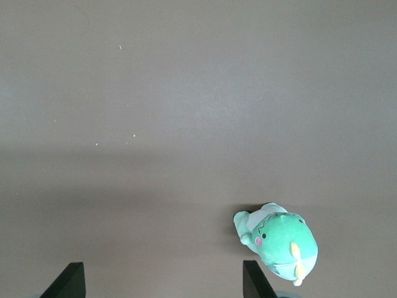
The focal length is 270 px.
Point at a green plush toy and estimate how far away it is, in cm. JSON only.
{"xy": [277, 242], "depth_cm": 43.4}
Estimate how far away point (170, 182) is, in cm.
58.7
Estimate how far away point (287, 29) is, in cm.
54.3
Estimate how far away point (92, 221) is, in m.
0.59
